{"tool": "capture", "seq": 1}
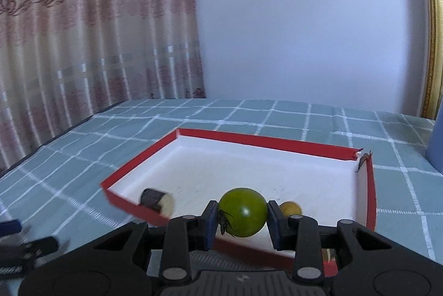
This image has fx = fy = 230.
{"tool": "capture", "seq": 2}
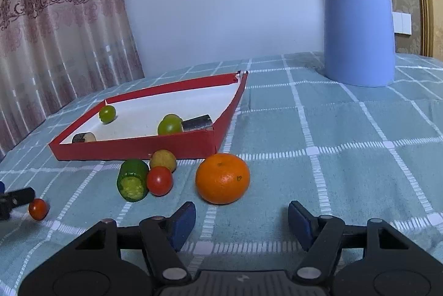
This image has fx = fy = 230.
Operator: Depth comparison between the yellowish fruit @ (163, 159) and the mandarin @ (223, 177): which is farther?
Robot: yellowish fruit
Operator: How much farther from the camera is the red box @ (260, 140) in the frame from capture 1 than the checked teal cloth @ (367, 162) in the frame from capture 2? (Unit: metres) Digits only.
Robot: 0.156
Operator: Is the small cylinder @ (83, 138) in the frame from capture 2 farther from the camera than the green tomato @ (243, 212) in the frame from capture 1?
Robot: yes
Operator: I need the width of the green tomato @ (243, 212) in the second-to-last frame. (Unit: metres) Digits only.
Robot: 0.025
